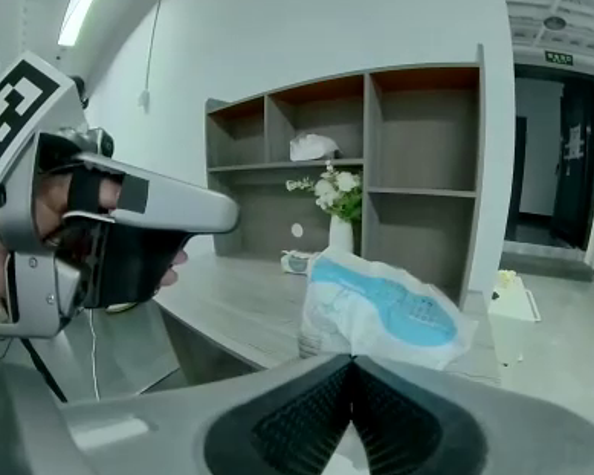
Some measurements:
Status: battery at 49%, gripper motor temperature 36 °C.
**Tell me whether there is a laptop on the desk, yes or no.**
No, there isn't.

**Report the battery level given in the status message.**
49%

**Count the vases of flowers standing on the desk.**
One vase

**Looking at this photo, what's the depth of the crumpled blue-and-white wrapper at column 376, row 304? Round it.**
Looks like 12 cm.

**Say which is nearer to the lens: pixel column 417, row 388 or pixel column 466, row 274.**
Pixel column 417, row 388 is in front.

**Determine the distance from pixel column 518, row 92 to the crumpled blue-and-white wrapper at column 376, row 304. Round it.**
About 427 cm, straight-line.

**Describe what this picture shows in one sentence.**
A gripper's jaws point toward a grey desk with a shelf unit, holding a blue-and-white plastic package and a white vase of flowers, while another hand-held gripper device is visible at the left.

**How far from the camera would you say pixel column 315, row 388 is? Round it.**
About 8 cm.

